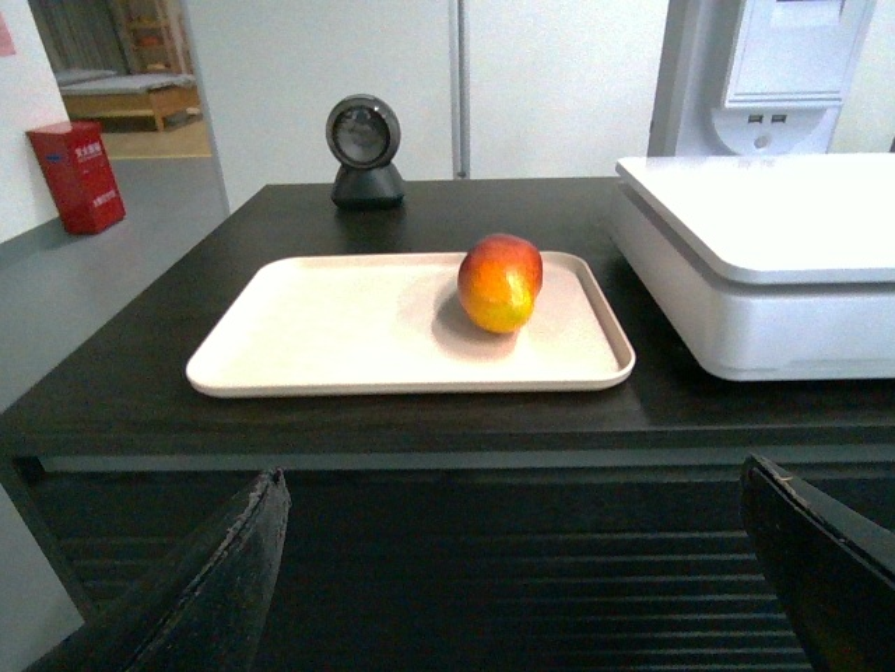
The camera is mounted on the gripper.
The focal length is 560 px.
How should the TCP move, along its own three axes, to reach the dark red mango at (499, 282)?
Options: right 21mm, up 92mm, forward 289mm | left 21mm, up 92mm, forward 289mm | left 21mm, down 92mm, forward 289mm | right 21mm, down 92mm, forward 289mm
right 21mm, down 92mm, forward 289mm
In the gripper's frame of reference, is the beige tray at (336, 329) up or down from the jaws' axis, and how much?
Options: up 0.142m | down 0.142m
down 0.142m
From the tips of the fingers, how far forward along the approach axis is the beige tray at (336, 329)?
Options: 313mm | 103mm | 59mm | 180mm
313mm
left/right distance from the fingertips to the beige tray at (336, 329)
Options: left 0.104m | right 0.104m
left 0.104m
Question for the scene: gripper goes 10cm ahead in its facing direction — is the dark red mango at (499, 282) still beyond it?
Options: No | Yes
Yes
